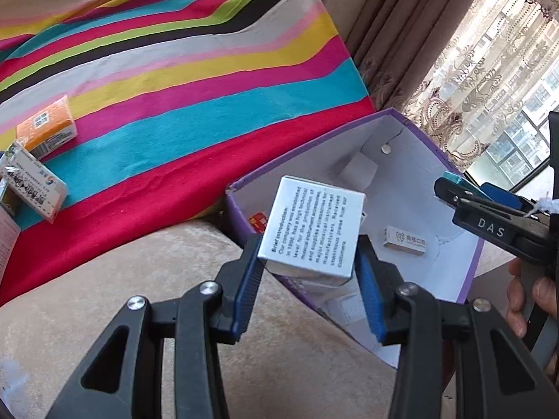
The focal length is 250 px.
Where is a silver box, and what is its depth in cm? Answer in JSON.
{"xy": [314, 232], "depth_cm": 10.3}
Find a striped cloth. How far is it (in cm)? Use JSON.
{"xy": [182, 52], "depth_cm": 30.3}
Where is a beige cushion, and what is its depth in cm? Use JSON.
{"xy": [140, 288], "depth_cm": 10.4}
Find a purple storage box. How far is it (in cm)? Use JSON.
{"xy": [467, 276], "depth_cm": 25.2}
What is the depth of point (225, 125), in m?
0.251
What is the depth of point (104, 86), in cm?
21.9
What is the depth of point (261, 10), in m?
0.386
